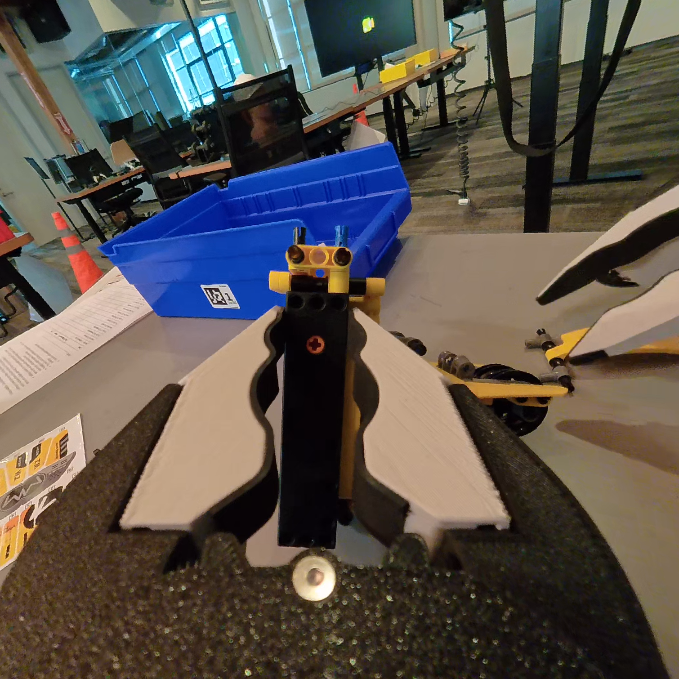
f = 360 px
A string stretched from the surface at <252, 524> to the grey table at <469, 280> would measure 31 centimeters.
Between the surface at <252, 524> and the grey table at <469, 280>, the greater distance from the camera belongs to the grey table at <469, 280>.
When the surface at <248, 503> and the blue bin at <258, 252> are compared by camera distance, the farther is the blue bin at <258, 252>.
